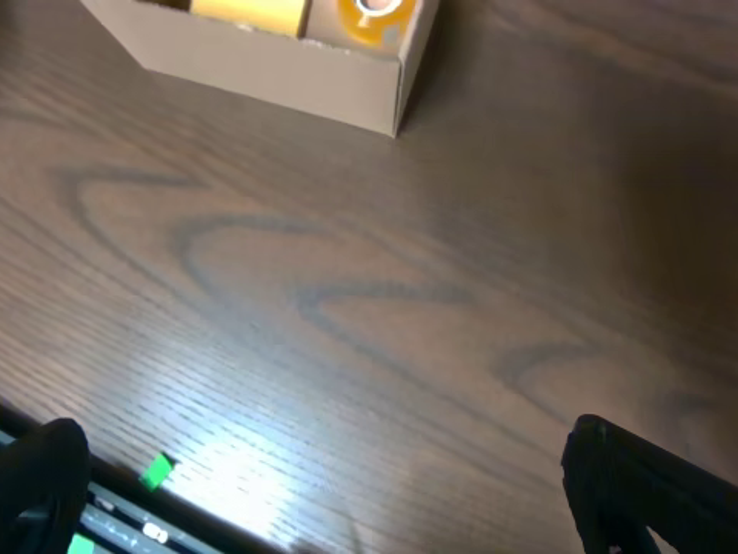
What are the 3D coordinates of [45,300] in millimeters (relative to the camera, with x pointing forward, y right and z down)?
(332, -230, 17)

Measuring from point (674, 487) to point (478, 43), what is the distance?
335 millimetres

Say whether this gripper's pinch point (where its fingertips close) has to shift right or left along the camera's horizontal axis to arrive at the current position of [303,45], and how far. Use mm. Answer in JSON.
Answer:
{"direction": "left", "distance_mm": 23}

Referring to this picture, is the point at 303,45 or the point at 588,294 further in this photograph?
the point at 588,294

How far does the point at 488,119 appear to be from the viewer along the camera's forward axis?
0.34 m

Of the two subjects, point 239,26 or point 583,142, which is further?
point 583,142

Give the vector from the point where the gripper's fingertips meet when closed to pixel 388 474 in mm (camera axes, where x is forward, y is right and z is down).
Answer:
(226, 21, 91)

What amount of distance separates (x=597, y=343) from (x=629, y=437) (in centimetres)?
26.2

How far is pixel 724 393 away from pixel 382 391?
0.21 m

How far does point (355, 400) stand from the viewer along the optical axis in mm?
325

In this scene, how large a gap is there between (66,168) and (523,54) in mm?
331

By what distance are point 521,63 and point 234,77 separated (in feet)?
0.63

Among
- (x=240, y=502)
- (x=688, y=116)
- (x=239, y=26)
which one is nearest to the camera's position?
(x=239, y=26)

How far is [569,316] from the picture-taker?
32.9 cm

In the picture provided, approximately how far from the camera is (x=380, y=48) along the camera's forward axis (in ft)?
1.13

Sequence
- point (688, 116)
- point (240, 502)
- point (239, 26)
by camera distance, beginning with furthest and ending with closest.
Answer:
point (688, 116) → point (240, 502) → point (239, 26)

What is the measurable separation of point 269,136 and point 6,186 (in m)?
0.20

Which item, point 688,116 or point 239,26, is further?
point 688,116

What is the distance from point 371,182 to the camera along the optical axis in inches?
13.31

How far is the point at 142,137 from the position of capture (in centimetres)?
34.3

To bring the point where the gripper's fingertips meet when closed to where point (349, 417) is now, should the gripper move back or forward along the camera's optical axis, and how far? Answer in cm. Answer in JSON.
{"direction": "forward", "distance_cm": 22.9}

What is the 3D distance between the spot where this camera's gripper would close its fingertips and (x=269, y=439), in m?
0.25

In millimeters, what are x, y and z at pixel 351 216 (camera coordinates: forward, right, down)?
(336, -13, -41)

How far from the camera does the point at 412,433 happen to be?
1.059 ft

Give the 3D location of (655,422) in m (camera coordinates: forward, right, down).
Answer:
(0.322, 0.174, 0.089)

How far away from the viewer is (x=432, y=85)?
1.129ft

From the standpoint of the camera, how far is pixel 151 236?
336 mm
